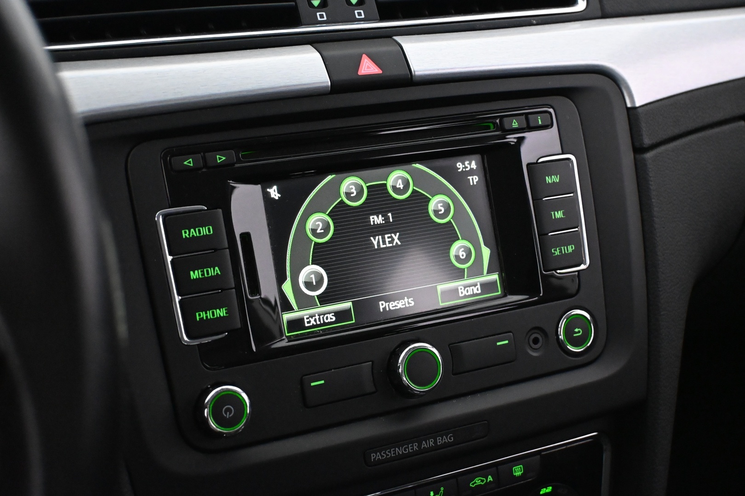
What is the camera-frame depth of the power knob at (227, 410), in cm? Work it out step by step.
Edges: (226, 385), (226, 435)
Physical span across the line of sight ≈ 2.1 cm
Span in the image = 435 - 385 = 50 px
Focal length ≈ 1050 px
Depth = focal length × physical span / span in the image = 1050 × 2.1 / 50 = 44.1 cm
